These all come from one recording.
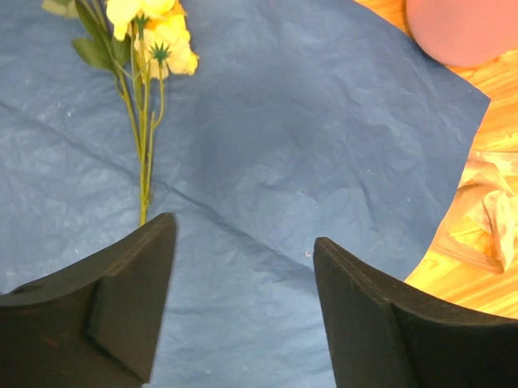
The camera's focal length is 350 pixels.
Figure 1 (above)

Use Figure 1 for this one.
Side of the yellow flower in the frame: left.
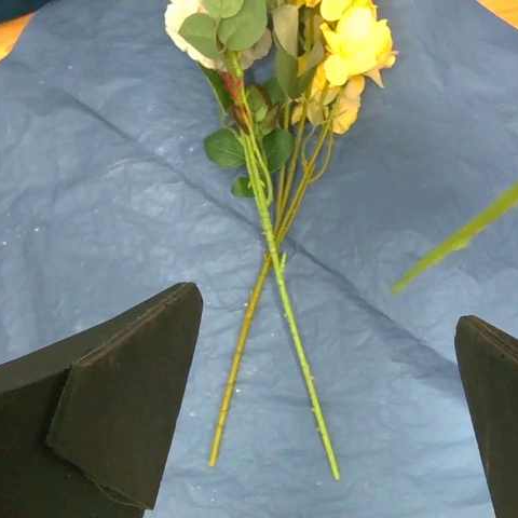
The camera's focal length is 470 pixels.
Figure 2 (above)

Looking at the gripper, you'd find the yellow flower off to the right in this shot.
